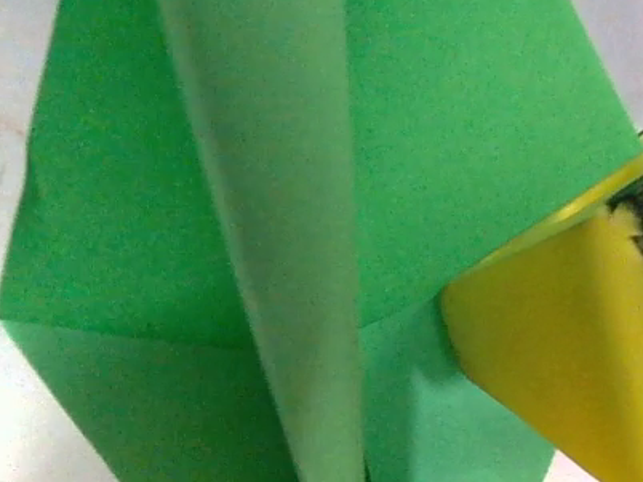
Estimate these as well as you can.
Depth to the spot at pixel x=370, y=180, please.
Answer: 0.073 m or so.
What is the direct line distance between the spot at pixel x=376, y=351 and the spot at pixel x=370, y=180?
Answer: They're about 0.021 m apart.
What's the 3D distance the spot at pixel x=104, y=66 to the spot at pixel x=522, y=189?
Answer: The distance is about 0.049 m.
